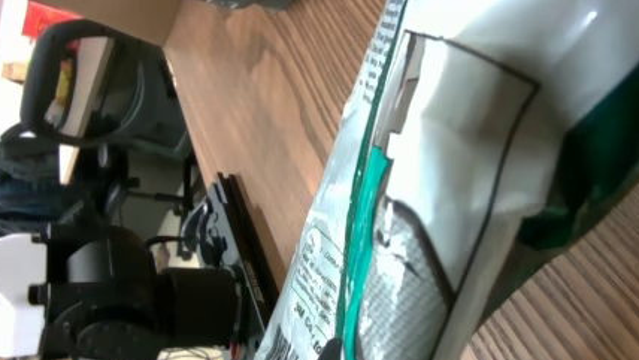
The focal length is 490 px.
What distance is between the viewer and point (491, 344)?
236 millimetres

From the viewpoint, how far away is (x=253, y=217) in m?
0.471

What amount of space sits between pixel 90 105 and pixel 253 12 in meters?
1.604

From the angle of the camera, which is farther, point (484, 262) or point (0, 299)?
point (0, 299)

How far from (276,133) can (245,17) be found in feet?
0.599

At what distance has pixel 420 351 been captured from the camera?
0.066 metres

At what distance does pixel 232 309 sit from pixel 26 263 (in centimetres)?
14.6

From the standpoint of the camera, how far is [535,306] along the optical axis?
22.0cm

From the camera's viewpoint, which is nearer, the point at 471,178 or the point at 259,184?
the point at 471,178

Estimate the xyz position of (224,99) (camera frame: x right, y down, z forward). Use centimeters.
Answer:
(-10.8, -9.3, 57.6)

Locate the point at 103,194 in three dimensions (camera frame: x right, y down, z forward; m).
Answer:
(-0.979, 0.069, 2.317)

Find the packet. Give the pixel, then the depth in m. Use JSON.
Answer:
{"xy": [493, 111], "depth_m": 0.062}

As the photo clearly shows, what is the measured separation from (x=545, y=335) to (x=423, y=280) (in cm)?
18.4

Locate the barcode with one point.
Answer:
(284, 359)

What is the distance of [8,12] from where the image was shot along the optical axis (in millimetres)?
2212

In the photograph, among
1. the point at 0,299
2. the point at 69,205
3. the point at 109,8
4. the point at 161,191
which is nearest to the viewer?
the point at 0,299

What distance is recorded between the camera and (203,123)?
621 mm

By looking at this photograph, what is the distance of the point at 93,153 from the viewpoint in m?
2.175

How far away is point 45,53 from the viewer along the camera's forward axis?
61.52 inches
